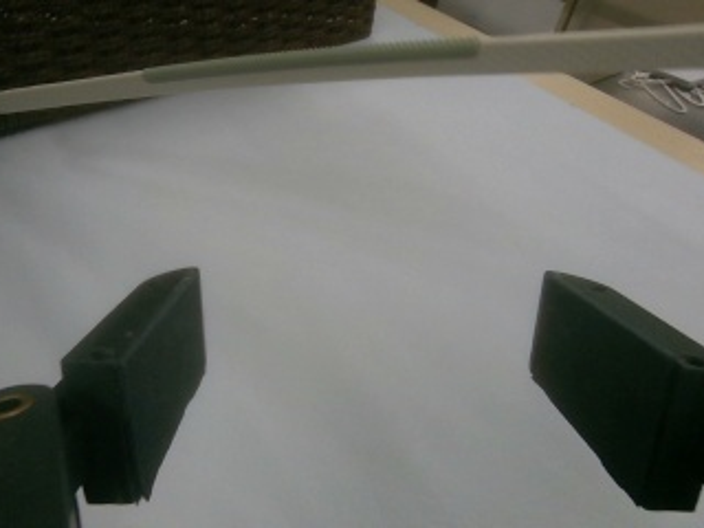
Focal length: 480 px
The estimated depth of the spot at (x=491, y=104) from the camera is 416 millimeters.
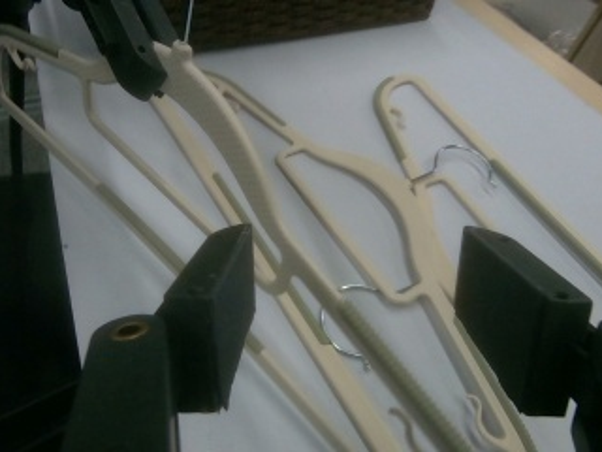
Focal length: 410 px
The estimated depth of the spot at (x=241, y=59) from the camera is 398 millimeters.
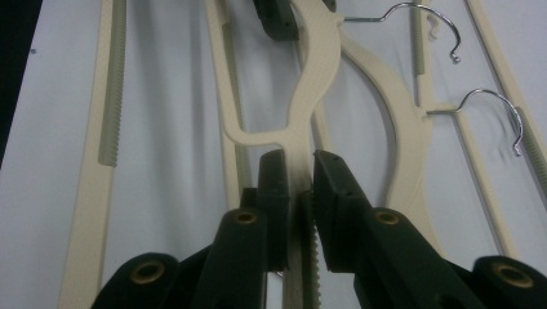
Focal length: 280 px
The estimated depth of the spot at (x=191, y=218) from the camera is 143 millimeters.
